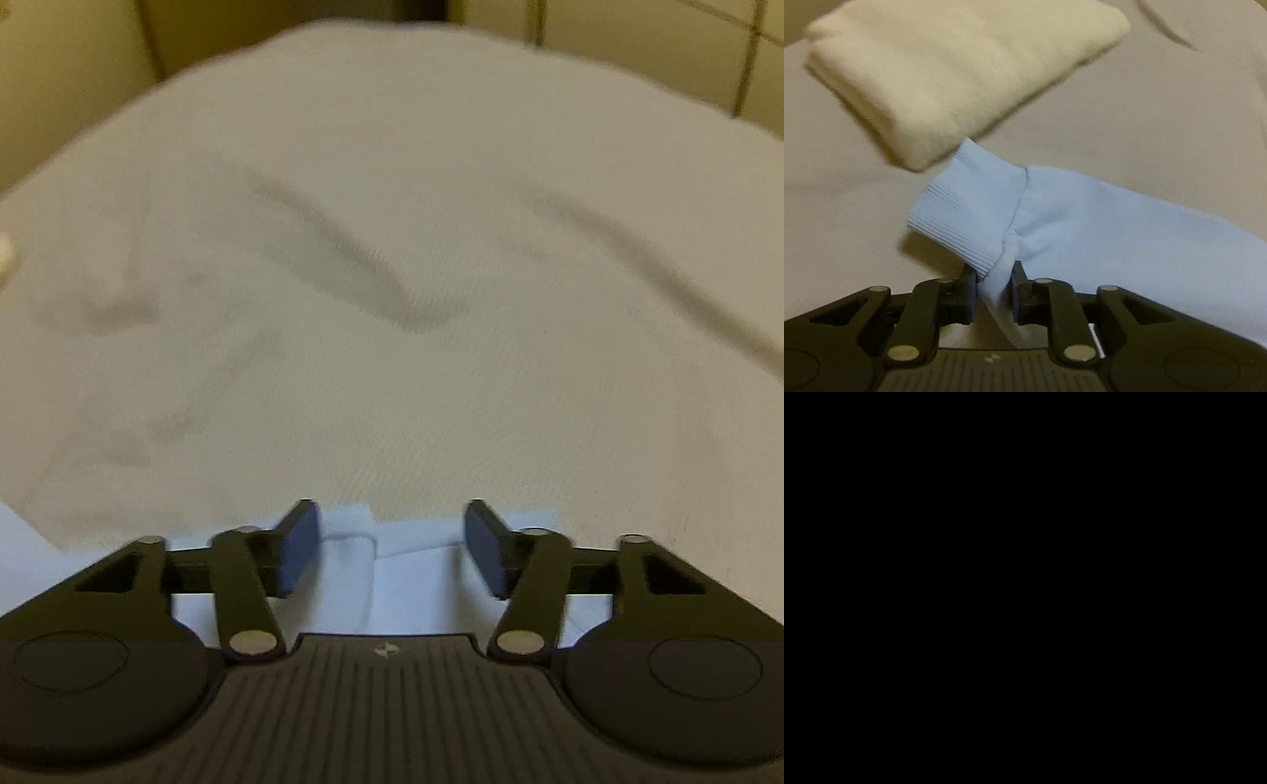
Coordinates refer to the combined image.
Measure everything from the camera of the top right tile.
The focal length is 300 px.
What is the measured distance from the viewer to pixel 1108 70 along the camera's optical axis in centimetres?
27.6

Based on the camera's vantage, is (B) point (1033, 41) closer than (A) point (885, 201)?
No

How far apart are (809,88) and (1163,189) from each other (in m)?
0.307

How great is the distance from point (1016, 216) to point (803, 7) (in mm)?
1084

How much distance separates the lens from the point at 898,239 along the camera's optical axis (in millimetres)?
167

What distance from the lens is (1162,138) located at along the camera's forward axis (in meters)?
0.242

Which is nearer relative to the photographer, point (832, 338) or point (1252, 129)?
point (832, 338)

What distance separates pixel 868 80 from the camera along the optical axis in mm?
181

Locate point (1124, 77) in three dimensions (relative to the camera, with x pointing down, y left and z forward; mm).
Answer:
(-117, -100, 274)

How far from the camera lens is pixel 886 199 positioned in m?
0.176

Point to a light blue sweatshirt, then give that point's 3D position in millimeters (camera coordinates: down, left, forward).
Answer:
(1119, 235), at (24, -58, 178)

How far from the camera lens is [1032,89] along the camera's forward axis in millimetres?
230

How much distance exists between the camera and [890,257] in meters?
0.161

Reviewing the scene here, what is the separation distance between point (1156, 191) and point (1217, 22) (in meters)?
0.380

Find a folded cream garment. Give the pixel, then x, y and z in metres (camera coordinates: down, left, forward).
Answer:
[957,54], at (-0.104, 0.048, 0.201)

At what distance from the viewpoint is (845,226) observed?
0.535 ft

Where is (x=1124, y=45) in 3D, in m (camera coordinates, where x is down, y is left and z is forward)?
(-0.169, -0.115, 0.299)

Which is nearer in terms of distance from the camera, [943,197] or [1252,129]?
[943,197]

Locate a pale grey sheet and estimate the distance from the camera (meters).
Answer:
(1179,107), 0.264 meters

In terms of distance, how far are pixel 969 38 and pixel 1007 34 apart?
0.032m
